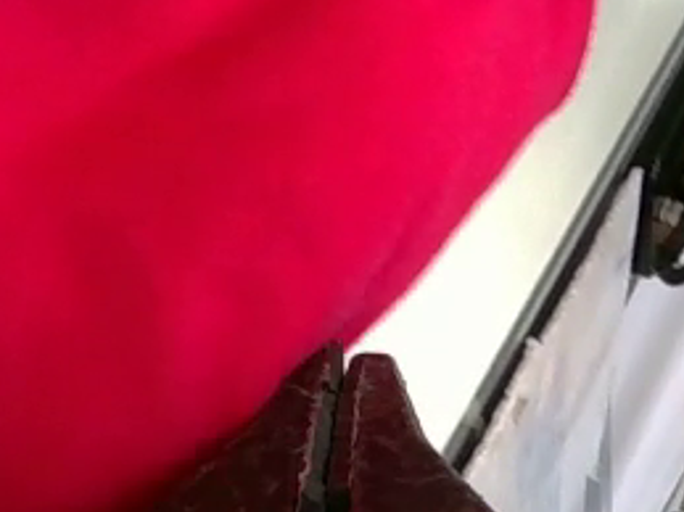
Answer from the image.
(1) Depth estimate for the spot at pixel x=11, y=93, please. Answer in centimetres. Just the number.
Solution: 10.4
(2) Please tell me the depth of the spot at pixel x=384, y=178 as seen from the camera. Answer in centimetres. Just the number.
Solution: 16.1
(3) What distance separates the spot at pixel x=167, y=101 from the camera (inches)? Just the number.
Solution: 4.8
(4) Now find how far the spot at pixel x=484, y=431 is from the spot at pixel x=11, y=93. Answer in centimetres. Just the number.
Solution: 22.7
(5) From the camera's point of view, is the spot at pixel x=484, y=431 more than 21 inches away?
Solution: No
